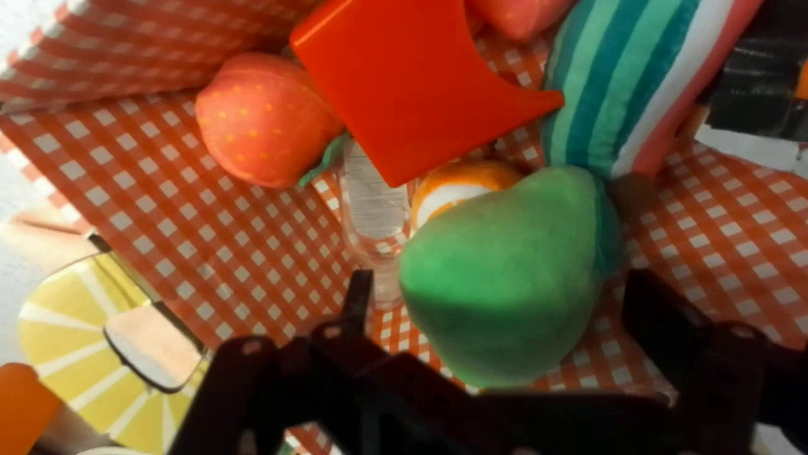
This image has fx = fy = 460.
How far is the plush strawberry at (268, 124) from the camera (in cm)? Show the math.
True size ≈ 4.7 cm
Edges: (217, 73), (311, 167)
Size in pixels = √((311 − 217)² + (167 − 73)²) = 133 px
Distance from the camera = focal length × true size ÷ size in pixels = 460 × 4.7 ÷ 133 = 16.3 cm
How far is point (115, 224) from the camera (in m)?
0.15
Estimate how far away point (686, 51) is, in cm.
13.1
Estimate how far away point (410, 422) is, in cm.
8.3
